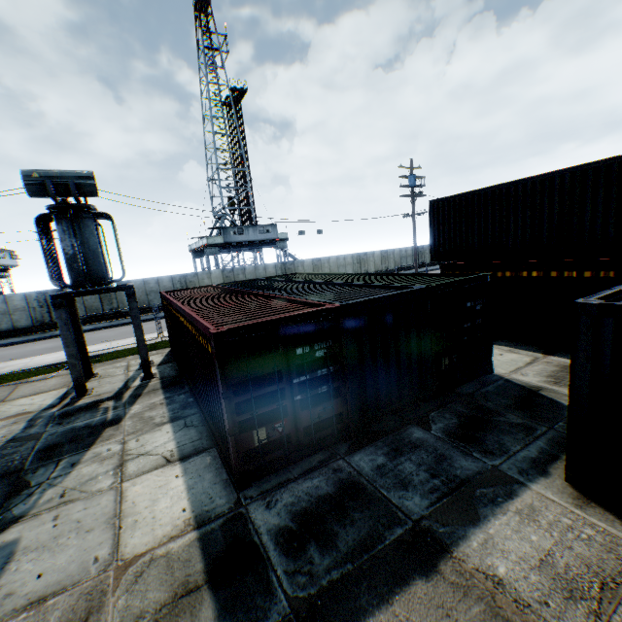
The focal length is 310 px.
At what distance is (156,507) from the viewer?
551cm

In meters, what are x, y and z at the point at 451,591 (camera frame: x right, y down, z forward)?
(1.67, 3.34, 3.71)

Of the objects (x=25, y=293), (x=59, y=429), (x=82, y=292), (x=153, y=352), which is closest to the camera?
(x=59, y=429)

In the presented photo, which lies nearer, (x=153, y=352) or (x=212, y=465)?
(x=212, y=465)

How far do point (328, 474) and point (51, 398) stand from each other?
1092 cm

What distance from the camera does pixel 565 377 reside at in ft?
28.2

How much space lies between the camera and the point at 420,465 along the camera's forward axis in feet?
19.2

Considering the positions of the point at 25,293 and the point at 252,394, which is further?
the point at 25,293

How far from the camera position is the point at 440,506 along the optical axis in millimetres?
4895

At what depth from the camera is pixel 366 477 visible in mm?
5680

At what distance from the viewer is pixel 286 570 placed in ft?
13.6

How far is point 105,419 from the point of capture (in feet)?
29.8

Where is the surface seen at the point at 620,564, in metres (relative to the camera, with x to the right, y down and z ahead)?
(3.79, 3.10, 3.80)

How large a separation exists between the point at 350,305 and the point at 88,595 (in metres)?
5.91

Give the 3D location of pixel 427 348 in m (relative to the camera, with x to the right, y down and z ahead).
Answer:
(2.92, 0.94, 7.82)

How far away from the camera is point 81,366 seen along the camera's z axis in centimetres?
1106

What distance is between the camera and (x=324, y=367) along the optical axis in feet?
20.9

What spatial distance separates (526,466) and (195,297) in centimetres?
1089

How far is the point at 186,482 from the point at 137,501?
0.84m

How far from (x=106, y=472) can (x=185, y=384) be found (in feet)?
15.0

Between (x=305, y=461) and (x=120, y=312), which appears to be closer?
(x=305, y=461)

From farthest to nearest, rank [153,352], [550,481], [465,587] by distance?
[153,352]
[550,481]
[465,587]

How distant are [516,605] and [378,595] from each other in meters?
1.52
